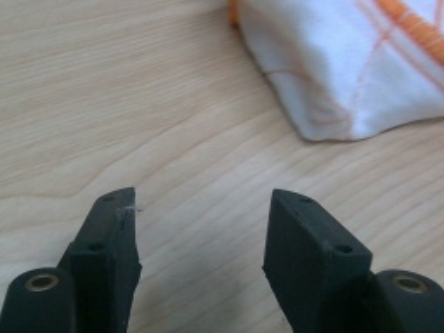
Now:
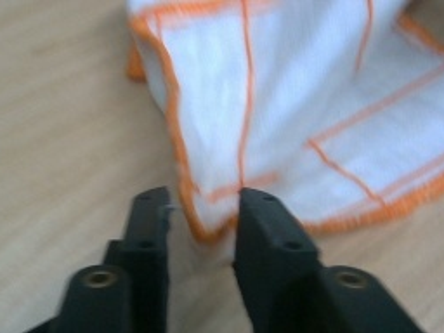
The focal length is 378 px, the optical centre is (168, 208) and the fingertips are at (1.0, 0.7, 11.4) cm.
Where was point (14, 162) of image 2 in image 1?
[115, 90]
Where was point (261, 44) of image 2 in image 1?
out of view
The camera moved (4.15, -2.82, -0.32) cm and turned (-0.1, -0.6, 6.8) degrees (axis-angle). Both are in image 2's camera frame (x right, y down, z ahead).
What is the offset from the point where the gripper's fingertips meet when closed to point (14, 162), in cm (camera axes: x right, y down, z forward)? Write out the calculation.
Match in image 1: (115, 90)
Lens distortion: small
Corrected for the turn = (115, 90) rotated by (0.1, 0.6, -6.8) degrees = (105, 96)
Shift in x = 105 - 14 = 91 px
Pixels from centre = 105 - 168 = -63 px
Depth = (focal length * move right - pixels from centre * move ahead) / shift = (378 * 4.15 - (-63) * (-0.32)) / 91 = (1568.7 - 20.16) / 91 = 1548.54 / 91 = 17.0 cm
Right of the camera = (x - centre x) * depth / focal length = (14 - 168) * 17.0 / 378 = -6.9 cm
Down from the camera = (y - centre y) * depth / focal length = (162 - 208) * 17.0 / 378 = -2.1 cm
Offset = (right, down, depth) - fingertips = (-6.9, -2.1, 17.0) - (1.0, 0.7, 11.4) = (-7.9, -2.8, 5.6) cm
Between the fingers? no
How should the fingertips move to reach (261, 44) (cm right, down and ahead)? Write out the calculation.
Match in image 1: out of view, so can't triangulate
Estimated depth ≈ 14.2 cm
Right of the camera = (x - centre x) * depth / focal length = (261 - 168) * 14.2 / 378 = 3.5 cm
Down from the camera = (y - centre y) * depth / focal length = (44 - 208) * 14.2 / 378 = -6.2 cm
Offset = (right, down, depth) - fingertips = (3.5, -6.2, 14.2) - (1.0, 0.7, 11.4) = (2.5, -6.9, 2.8) cm
Between the fingers? no
